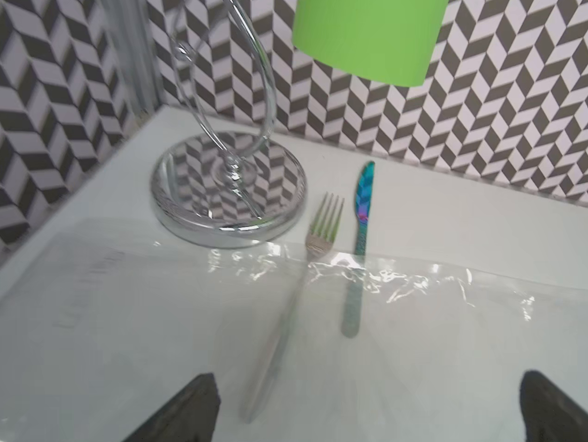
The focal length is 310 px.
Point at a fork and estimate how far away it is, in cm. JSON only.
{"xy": [324, 226], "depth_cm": 34.5}
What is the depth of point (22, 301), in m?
0.22
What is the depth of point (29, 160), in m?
0.32
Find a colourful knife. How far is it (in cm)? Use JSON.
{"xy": [364, 184], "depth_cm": 39.7}
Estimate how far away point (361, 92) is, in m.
0.42
